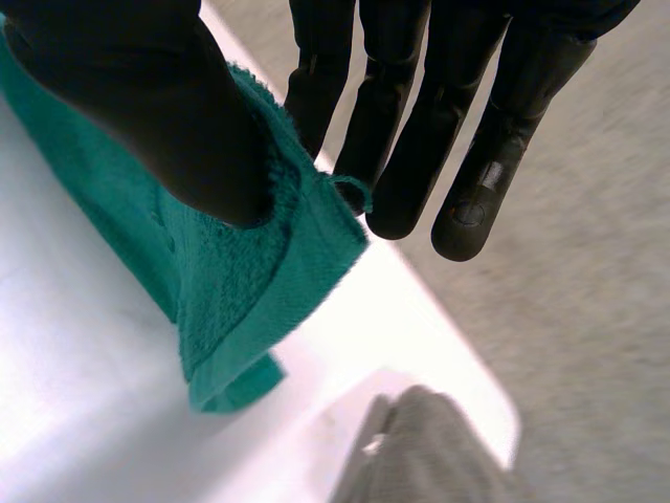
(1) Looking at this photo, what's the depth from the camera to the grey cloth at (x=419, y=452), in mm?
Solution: 394 mm.
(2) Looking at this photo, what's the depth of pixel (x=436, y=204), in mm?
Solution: 715 mm.
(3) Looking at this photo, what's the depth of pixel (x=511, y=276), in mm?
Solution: 679 mm.
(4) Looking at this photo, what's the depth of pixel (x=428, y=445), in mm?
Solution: 409 mm.
